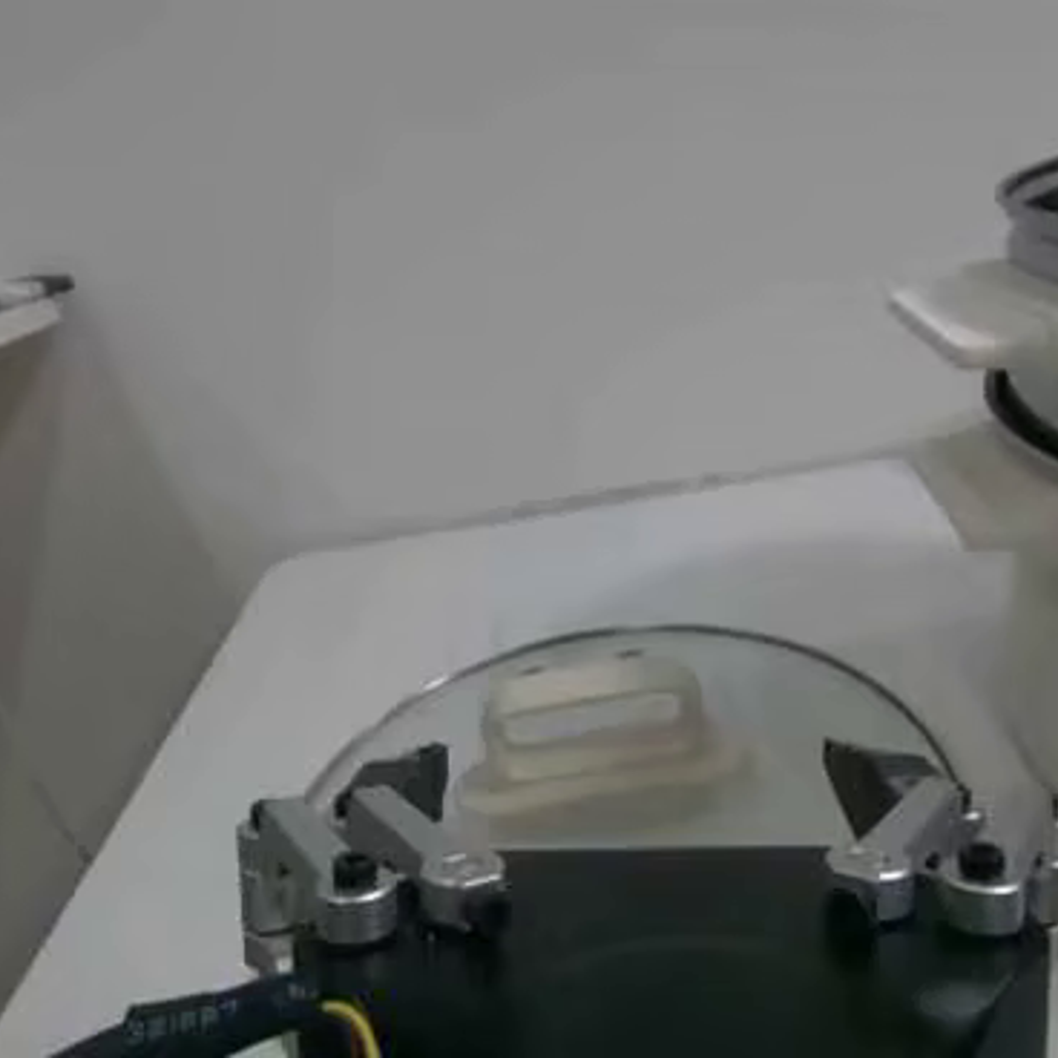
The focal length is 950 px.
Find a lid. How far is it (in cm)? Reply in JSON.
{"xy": [628, 737], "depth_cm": 37.9}
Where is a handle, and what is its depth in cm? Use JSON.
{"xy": [1004, 320], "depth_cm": 27.7}
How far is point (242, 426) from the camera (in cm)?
68.2
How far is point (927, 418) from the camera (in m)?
0.689
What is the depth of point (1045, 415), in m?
0.310
